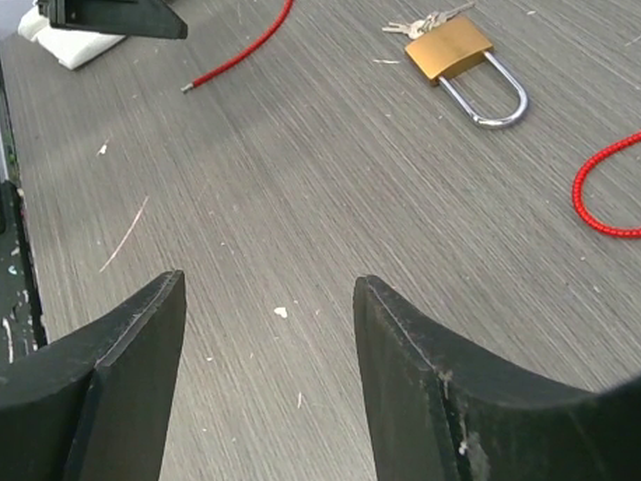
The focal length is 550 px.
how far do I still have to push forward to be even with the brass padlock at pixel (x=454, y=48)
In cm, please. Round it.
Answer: 31 centimetres
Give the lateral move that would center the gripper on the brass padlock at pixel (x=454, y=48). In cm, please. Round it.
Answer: right by 15 centimetres
